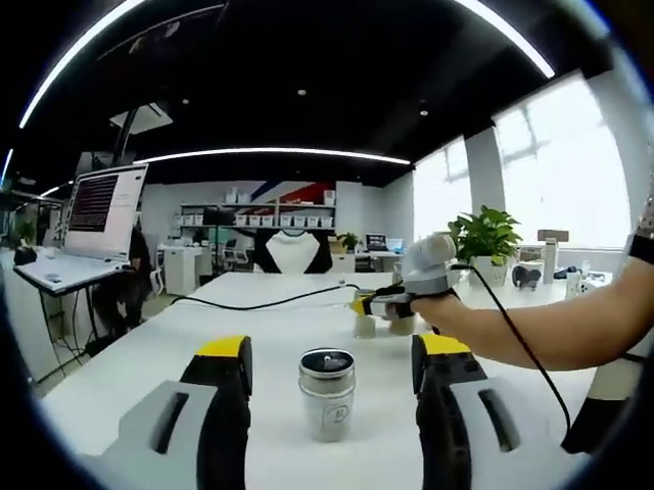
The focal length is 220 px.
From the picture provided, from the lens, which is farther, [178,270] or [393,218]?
[393,218]

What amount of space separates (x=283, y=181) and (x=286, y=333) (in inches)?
211.17

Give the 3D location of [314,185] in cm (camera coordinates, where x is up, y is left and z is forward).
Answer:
(151.8, 50.4, 545.9)

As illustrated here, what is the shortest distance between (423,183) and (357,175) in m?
2.032

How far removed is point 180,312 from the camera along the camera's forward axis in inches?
16.42

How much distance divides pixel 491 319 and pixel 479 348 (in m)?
0.037

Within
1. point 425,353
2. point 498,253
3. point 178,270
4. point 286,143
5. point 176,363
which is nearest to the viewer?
point 425,353

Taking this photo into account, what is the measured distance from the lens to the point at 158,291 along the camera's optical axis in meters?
1.412

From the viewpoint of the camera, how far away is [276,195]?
526.1 centimetres

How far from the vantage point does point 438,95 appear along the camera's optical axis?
2.122 m

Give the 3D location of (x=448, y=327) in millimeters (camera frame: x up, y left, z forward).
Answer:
(-103, -140, 223)

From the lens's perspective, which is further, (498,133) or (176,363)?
(498,133)

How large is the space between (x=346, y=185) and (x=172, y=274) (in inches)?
179.29

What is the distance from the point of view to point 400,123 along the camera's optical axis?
9.884 ft

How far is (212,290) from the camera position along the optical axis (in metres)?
0.674

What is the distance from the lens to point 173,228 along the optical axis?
4.462m

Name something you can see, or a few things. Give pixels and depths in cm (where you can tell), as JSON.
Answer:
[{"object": "small glass seasoning bottle", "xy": [327, 394]}, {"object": "laptop", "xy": [77, 219]}, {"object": "potted plant", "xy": [484, 236], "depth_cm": 79.3}, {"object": "white table", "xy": [134, 368]}]

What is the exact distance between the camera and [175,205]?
4517mm
